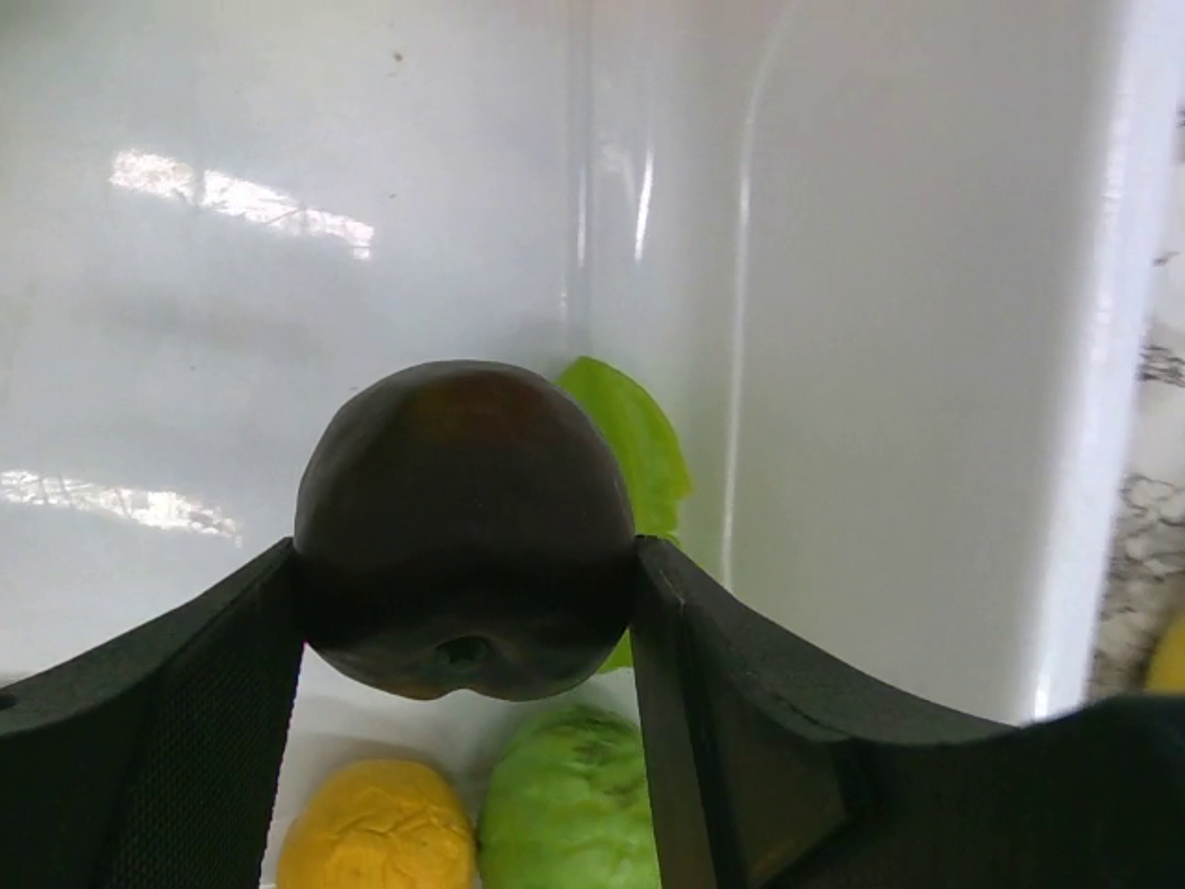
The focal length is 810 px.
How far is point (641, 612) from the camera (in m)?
0.135
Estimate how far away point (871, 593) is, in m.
0.196
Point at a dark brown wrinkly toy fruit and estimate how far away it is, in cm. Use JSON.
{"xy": [460, 510], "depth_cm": 11.9}
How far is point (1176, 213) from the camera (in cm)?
31.9
